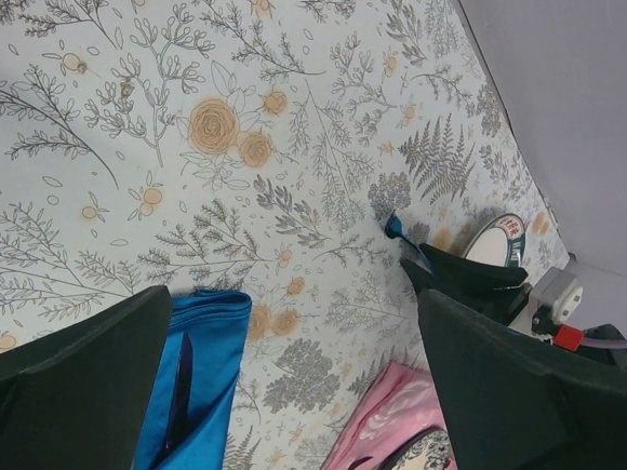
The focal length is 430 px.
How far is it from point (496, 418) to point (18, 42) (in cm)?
27.1

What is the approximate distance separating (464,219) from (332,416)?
0.310 meters

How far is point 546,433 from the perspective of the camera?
2.92 inches

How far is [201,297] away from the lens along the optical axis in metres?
0.335

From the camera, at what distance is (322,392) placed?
0.498 m

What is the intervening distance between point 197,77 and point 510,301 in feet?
1.160

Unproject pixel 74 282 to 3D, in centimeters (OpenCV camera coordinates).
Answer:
(-15.9, 3.2, 27.4)

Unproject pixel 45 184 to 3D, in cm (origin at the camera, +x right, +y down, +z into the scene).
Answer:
(-16.0, -3.0, 24.5)

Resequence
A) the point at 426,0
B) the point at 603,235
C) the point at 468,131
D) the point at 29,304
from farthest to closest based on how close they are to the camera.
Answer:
the point at 603,235 → the point at 468,131 → the point at 426,0 → the point at 29,304

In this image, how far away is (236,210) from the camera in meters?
0.339

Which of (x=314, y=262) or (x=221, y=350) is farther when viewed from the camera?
(x=314, y=262)

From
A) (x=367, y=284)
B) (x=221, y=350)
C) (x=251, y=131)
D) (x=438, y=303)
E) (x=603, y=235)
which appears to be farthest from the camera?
(x=603, y=235)

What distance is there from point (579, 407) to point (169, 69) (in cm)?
27.9

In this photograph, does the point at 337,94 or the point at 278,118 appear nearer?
the point at 278,118

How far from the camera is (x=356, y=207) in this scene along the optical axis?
1.410 ft

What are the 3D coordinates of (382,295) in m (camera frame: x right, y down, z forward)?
(0.082, 0.072, 0.510)

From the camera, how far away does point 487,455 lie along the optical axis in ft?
0.316

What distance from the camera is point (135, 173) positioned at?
278 millimetres

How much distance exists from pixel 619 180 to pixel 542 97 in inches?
7.24

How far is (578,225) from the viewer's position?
785 millimetres

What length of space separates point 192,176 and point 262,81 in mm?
88

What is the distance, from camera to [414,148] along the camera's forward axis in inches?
18.08

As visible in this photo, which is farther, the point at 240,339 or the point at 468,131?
the point at 468,131
